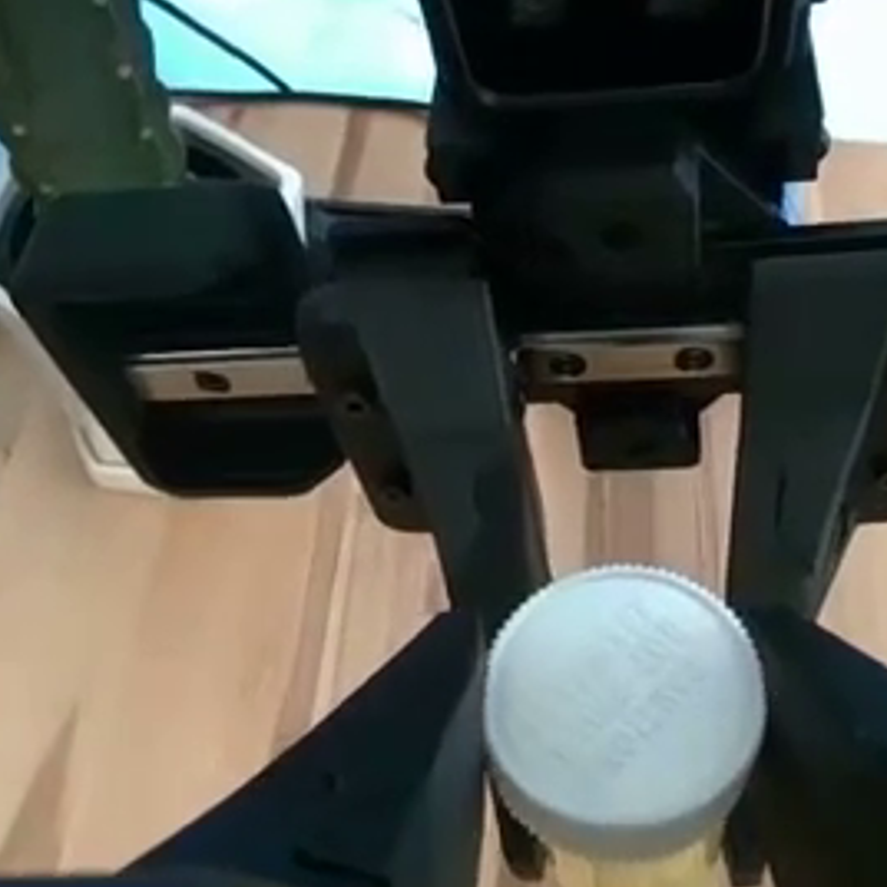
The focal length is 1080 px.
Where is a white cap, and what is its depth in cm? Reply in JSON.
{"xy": [620, 666], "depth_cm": 9.8}
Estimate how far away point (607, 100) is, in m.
0.16
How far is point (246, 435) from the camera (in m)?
0.19
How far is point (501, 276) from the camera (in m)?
0.17
